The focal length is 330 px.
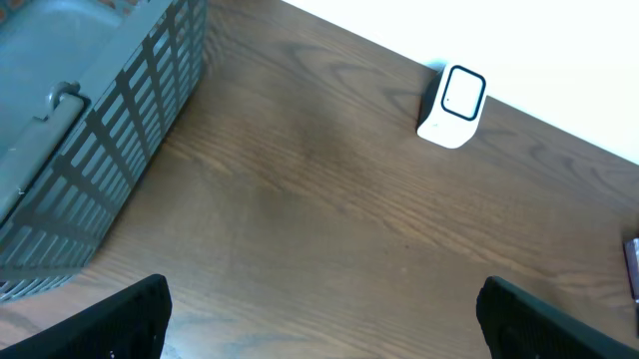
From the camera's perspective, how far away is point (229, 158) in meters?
0.479

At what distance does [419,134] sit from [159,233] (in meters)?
0.449

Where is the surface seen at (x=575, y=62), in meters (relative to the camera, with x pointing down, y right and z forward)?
(-0.203, 0.439, 0.555)

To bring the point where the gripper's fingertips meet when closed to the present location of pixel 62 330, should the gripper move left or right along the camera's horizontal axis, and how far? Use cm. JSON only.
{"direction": "left", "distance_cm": 5.1}

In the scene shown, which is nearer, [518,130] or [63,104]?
[63,104]

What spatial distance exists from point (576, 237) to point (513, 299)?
27.61 inches

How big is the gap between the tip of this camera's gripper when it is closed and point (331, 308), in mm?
386

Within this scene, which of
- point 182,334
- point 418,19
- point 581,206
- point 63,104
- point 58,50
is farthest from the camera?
point 581,206

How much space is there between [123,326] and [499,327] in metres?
0.095

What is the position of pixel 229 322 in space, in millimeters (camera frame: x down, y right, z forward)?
(183, -118, 412)

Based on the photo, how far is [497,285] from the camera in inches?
3.40

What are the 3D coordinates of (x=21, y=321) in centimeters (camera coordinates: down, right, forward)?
(15.8, -33.3, 35.7)

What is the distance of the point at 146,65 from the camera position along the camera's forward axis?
0.874 feet

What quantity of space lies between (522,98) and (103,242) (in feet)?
2.521

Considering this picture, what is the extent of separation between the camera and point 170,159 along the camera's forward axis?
45.4cm

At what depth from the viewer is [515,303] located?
0.078 metres

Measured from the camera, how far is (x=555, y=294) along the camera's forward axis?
1.844 feet

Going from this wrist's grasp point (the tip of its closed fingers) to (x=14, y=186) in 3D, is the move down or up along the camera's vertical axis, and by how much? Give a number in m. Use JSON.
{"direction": "up", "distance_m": 0.030}

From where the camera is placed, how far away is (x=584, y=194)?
0.659 metres

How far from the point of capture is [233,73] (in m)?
0.525

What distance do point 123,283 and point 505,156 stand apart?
672mm

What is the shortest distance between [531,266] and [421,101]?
1.167ft

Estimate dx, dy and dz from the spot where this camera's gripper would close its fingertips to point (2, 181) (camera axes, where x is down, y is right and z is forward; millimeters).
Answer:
(-32, -176, 83)

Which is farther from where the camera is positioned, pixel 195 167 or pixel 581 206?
pixel 581 206

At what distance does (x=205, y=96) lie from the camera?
0.499 metres

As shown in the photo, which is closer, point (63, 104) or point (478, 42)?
point (63, 104)

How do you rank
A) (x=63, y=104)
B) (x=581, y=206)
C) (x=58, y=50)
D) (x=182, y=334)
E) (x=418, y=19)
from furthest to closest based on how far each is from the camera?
(x=581, y=206), (x=418, y=19), (x=58, y=50), (x=182, y=334), (x=63, y=104)
